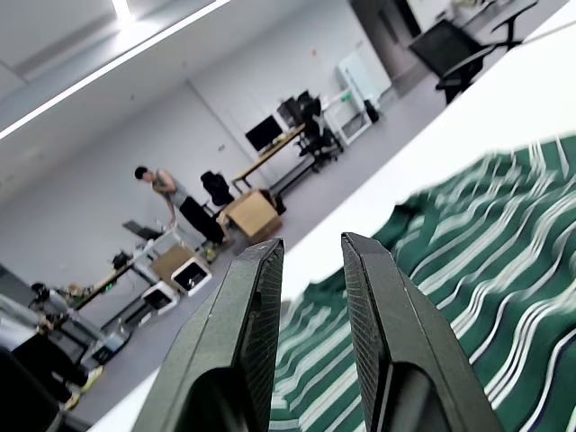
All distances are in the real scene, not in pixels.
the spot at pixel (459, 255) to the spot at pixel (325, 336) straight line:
15.5 centimeters.
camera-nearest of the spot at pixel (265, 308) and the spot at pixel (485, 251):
The spot at pixel (265, 308).
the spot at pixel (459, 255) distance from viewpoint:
26.2 centimeters.
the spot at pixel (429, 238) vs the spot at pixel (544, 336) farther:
The spot at pixel (429, 238).
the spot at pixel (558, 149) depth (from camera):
29.0 centimeters.
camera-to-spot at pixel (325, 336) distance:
28.6 centimeters.
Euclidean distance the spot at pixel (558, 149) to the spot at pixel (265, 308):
37.6 centimeters.
